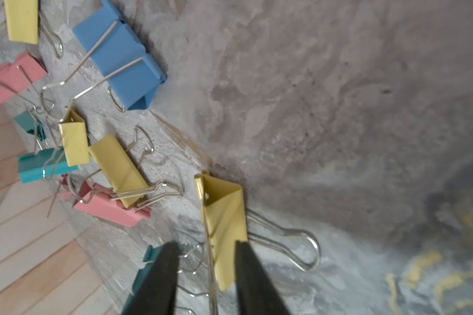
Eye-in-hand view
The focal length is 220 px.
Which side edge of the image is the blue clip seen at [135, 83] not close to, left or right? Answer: right
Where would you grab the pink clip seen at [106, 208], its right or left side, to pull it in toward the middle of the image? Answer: right
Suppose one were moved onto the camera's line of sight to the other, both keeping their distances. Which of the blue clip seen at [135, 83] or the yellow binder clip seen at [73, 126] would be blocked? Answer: the yellow binder clip
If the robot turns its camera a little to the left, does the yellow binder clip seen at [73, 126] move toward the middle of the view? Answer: yes
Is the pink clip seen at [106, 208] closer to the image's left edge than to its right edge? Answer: yes
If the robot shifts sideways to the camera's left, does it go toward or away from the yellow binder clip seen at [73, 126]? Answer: toward
